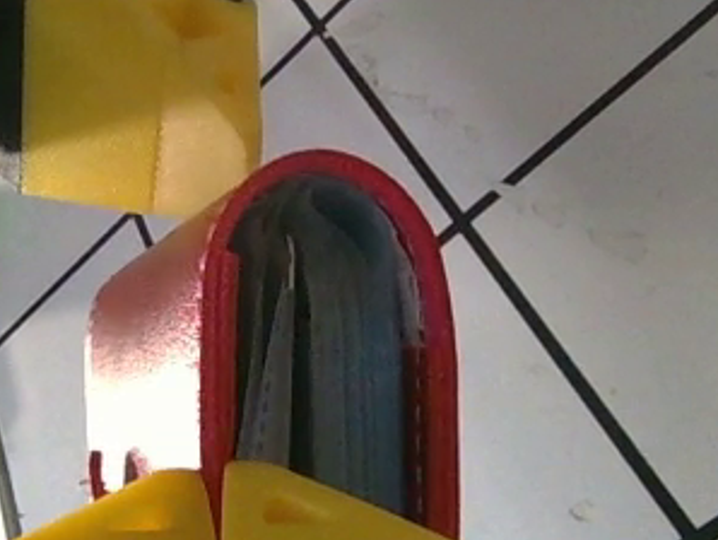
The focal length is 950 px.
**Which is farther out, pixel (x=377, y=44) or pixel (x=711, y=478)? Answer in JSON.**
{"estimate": "pixel (x=377, y=44)"}

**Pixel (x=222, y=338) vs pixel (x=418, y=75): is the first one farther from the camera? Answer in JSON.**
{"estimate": false}

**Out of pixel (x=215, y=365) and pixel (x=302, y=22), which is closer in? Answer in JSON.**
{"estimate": "pixel (x=215, y=365)"}

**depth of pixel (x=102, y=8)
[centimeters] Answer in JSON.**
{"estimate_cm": 14.2}

